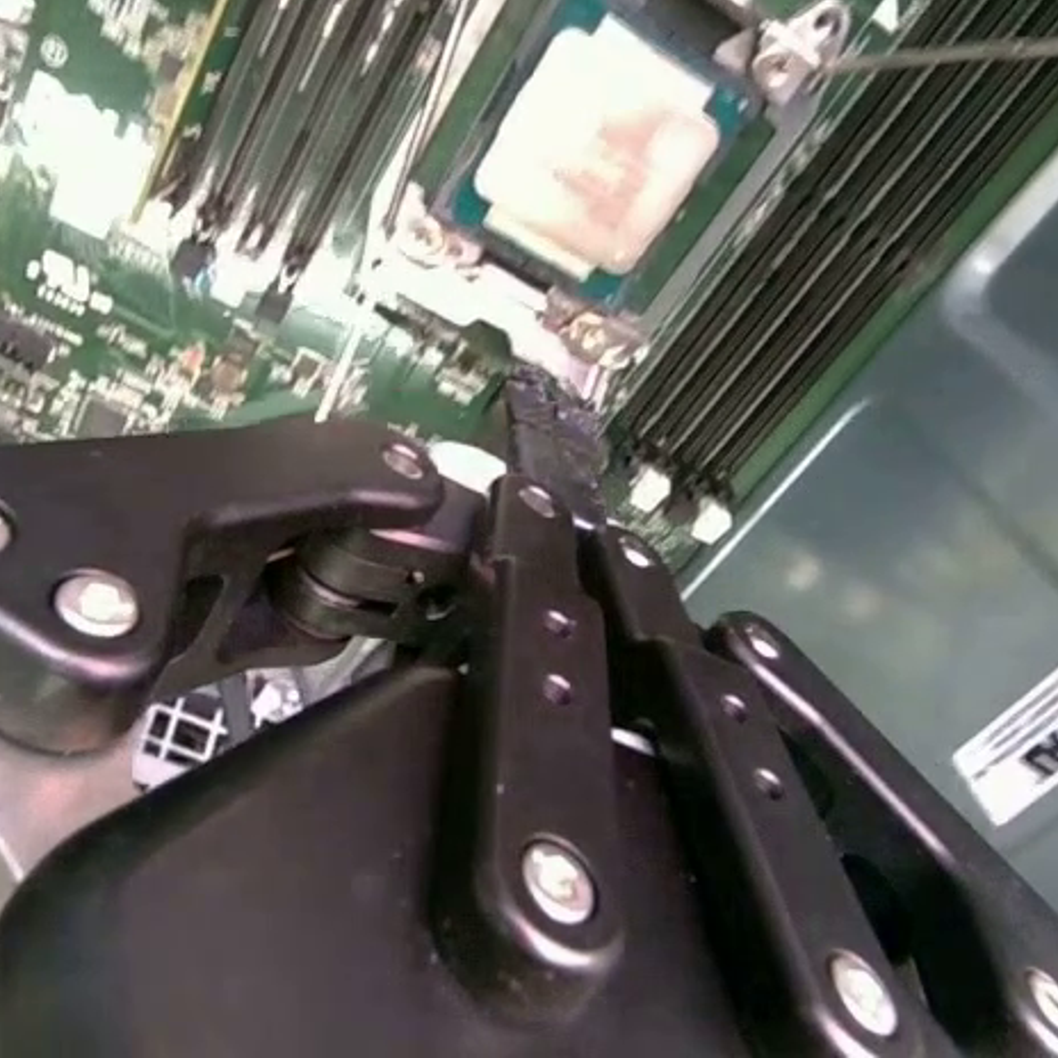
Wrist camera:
1. Ignore everything else; how wide is the cpu? (in millimeters)
43 mm or so.
